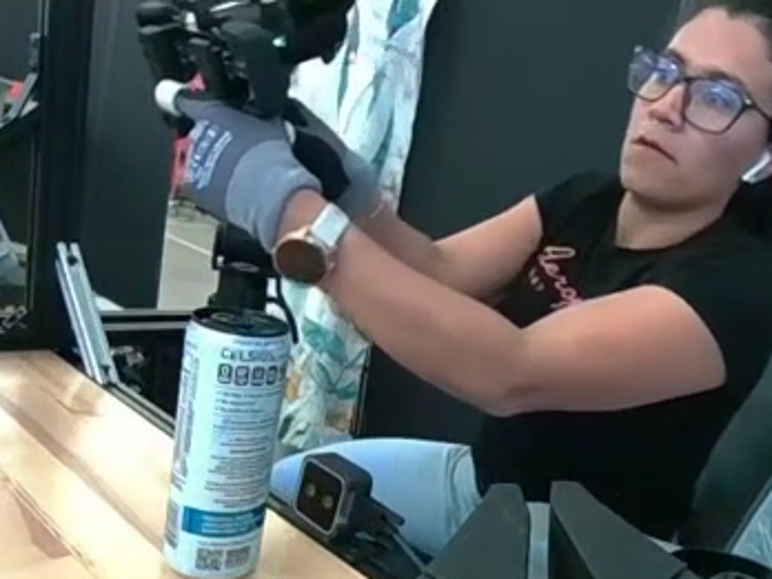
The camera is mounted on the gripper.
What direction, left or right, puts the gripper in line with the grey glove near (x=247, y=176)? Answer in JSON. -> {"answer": "left"}
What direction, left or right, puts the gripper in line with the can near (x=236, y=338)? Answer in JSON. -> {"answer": "left"}
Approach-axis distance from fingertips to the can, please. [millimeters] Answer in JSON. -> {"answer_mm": 284}
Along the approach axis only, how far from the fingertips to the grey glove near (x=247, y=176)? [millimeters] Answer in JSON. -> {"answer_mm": 339}
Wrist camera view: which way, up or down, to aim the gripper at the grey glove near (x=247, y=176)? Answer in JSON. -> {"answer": "up"}
